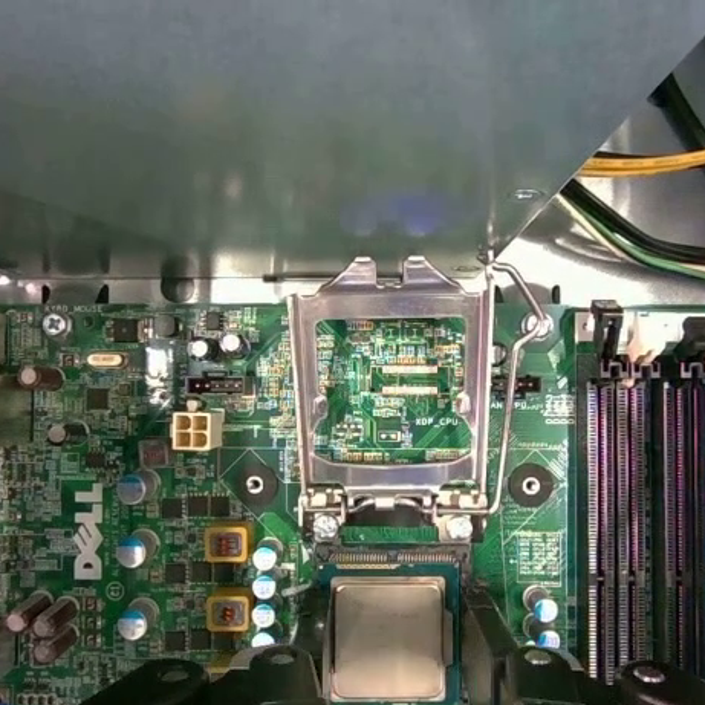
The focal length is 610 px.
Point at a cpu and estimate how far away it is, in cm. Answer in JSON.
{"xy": [387, 636], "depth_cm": 15.6}
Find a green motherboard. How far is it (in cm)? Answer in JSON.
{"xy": [74, 459], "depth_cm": 16.8}
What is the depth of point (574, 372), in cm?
16.6
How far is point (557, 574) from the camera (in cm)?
16.5
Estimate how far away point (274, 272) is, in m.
0.165
